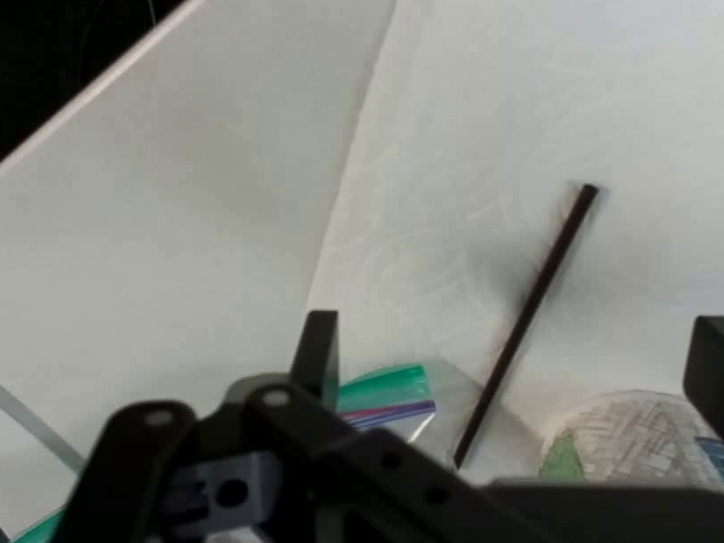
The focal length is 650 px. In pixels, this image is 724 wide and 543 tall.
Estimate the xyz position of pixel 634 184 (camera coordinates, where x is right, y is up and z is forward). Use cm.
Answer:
(6.9, 2.2, 16.2)

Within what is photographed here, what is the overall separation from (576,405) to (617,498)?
0.407 ft

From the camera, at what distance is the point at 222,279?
20.5 centimetres

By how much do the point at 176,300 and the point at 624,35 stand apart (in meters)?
0.151

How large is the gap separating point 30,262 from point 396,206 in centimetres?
12.1

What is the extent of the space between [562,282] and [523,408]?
53 mm

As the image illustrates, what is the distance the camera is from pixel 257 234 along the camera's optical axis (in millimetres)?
193

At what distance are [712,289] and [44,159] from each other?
0.191 m

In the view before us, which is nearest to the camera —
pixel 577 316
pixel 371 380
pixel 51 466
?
pixel 577 316

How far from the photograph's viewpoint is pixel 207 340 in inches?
8.73

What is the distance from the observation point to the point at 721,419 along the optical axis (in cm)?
14.0

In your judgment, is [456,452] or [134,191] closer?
[134,191]

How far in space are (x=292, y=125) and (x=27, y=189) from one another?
0.086m

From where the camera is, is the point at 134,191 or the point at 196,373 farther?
the point at 196,373

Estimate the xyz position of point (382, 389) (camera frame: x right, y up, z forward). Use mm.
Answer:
(7, -38, 211)

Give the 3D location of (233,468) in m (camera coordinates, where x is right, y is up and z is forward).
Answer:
(-0.022, -0.034, 0.113)

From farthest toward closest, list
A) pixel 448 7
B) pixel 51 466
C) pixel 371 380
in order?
pixel 51 466, pixel 371 380, pixel 448 7

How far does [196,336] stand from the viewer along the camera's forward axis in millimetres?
221

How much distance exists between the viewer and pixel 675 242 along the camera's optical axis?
170mm

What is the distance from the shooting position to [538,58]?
149 mm

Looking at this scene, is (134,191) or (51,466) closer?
(134,191)

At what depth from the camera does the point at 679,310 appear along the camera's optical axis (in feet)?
0.597

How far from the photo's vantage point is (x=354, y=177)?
0.175 metres
